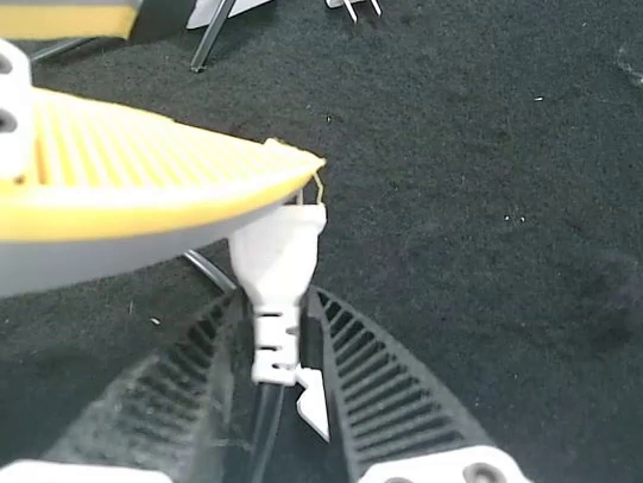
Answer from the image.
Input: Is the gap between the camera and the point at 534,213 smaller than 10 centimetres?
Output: Nope
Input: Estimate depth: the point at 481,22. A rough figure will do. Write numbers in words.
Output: Twenty-six centimetres
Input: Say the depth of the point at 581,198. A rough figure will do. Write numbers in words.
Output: Twenty-three centimetres
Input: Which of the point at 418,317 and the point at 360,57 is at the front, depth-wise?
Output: The point at 418,317
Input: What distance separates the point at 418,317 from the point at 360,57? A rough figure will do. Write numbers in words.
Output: Twelve centimetres
